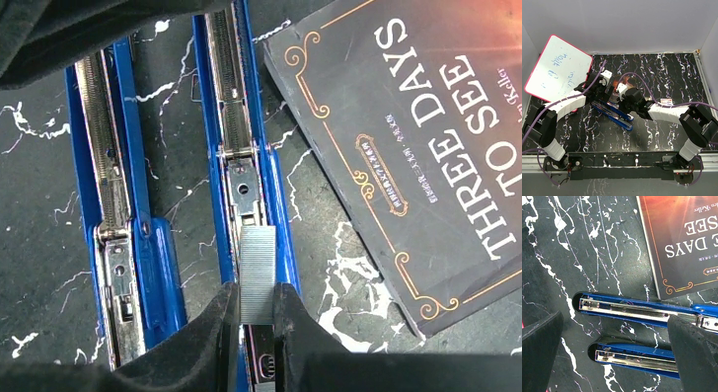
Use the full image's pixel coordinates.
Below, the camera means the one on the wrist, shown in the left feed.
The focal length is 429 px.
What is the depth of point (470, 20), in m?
0.181
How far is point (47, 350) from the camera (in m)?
0.199
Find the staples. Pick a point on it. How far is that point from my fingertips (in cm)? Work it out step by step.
Where the fingertips would meet: at (257, 292), depth ≈ 14.9 cm
Staples: at (256, 272), depth ≈ 14.7 cm
Forward = object depth − fingertip depth = 14.7 − 14.9 = -0.2 cm
Right of the fingertips ≈ 0.0 cm
Down from the fingertips ≈ -0.7 cm
Total distance = √(forward² + right² + down²) = √((-0.2)² + 0.0² + (-0.7)²) = 0.7 cm
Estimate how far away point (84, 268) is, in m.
0.199
